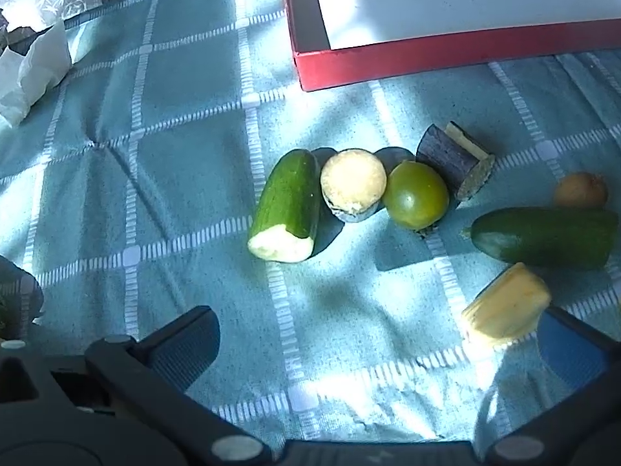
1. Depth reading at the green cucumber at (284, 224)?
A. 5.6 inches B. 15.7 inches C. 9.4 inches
C. 9.4 inches
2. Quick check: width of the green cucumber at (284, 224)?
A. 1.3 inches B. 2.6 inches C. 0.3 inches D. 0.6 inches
A. 1.3 inches
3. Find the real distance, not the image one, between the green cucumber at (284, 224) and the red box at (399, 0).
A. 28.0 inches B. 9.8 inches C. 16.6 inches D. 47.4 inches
B. 9.8 inches
